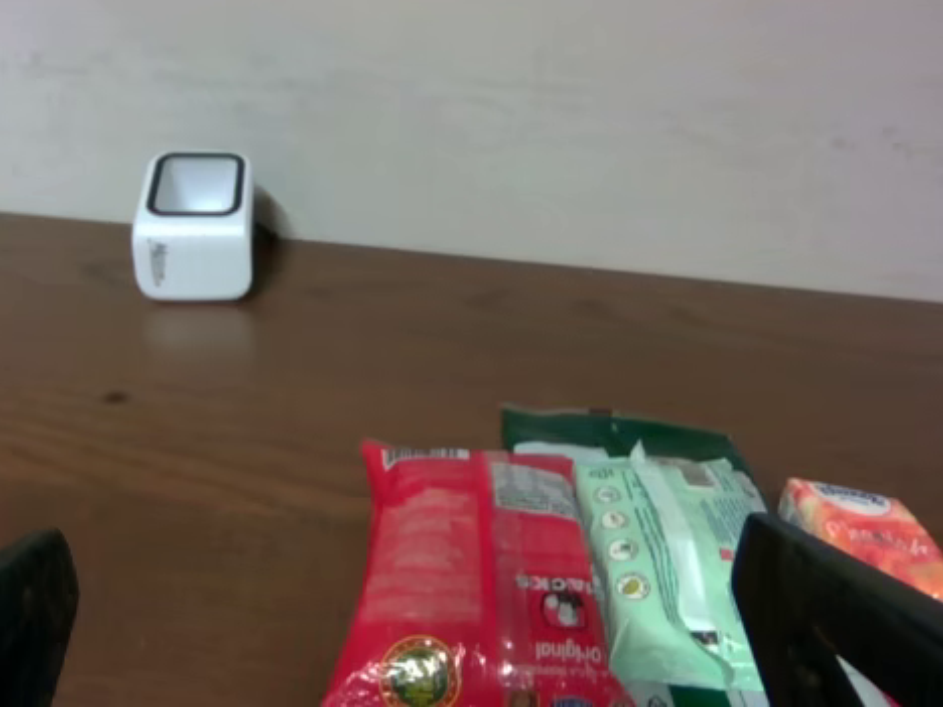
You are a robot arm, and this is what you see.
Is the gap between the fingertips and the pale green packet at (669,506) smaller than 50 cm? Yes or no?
yes
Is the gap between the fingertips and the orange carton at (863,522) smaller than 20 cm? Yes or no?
no
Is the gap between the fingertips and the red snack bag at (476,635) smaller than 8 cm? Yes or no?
no
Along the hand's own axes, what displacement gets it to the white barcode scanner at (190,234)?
15.2 cm left, 5.7 cm down, 39.7 cm forward
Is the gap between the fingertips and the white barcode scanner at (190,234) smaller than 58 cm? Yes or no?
yes
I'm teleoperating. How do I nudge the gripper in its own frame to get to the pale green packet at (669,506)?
12.4 cm right, 11.9 cm down, 16.6 cm forward
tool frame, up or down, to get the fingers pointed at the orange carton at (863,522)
down
